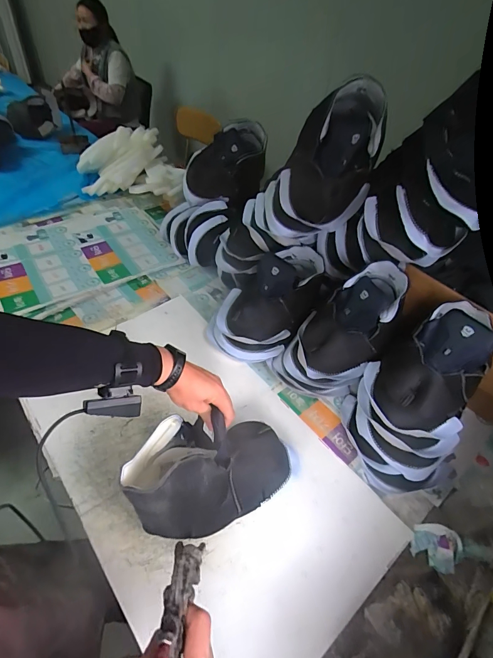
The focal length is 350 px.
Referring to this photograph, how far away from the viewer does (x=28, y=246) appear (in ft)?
3.825

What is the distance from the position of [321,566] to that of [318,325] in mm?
473

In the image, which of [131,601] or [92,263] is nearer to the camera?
[131,601]

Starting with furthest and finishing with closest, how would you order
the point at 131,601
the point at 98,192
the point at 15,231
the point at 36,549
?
the point at 98,192, the point at 15,231, the point at 36,549, the point at 131,601

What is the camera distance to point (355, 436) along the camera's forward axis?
0.761 metres

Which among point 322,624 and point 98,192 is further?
point 98,192

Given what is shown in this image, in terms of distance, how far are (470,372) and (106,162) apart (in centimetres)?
155.7

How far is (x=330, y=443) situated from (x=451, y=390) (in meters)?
0.269

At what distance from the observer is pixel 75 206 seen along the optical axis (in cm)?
137.4

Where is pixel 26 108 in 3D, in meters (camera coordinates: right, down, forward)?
(-1.113, -1.119, 1.766)

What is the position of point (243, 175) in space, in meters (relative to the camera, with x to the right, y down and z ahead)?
(-0.011, -0.490, 1.111)

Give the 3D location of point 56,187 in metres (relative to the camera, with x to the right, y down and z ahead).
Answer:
(-0.824, -0.612, 1.515)

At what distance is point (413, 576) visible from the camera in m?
0.626

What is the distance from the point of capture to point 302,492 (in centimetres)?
68.7

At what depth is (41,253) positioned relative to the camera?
1.151 meters

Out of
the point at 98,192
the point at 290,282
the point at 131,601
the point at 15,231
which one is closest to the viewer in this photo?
the point at 131,601

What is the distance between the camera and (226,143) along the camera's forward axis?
3.575ft

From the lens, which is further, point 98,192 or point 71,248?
point 98,192

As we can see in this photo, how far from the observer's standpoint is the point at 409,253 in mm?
751

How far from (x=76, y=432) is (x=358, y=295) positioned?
0.664 m

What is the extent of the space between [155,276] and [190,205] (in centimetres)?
29.0

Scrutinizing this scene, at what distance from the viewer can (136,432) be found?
29.78 inches

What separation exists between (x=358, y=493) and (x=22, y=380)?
2.040ft
